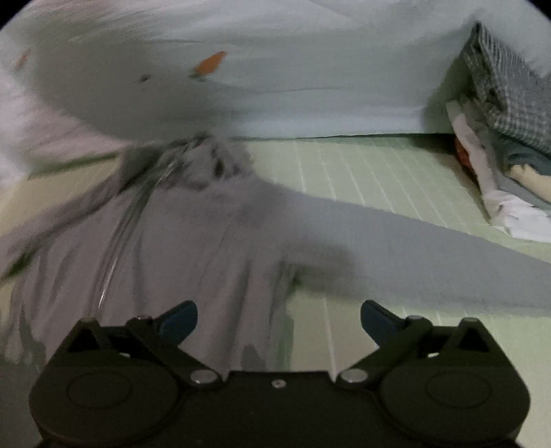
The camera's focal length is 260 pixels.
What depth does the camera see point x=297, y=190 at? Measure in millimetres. 312
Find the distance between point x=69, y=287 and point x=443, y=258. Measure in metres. 0.406
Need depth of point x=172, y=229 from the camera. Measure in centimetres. 25.1
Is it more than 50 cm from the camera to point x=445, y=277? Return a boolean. false
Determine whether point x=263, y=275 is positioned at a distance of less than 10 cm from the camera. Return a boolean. false
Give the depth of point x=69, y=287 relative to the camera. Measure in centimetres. 20.5
